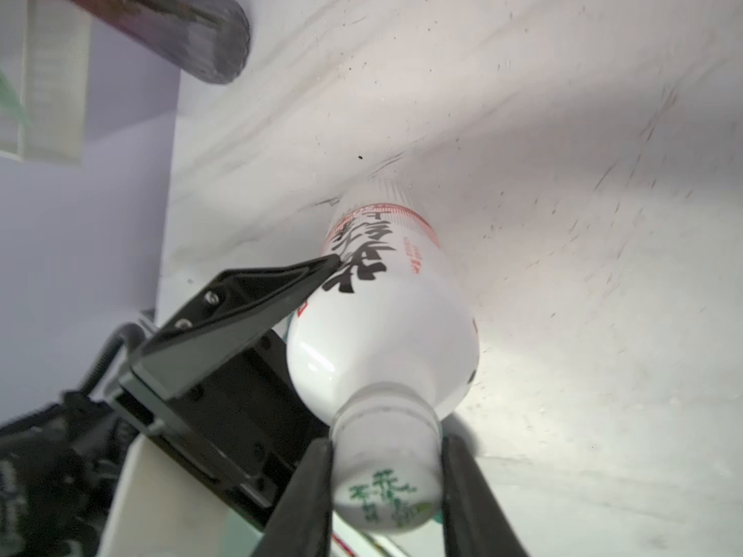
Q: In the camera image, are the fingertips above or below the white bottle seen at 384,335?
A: below
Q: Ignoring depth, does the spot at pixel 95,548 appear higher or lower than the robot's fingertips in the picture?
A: lower
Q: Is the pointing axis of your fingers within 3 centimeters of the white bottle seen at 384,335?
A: yes
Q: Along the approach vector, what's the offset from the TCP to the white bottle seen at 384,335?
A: 0.030 meters
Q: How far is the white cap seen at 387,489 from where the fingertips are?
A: 0.016 meters
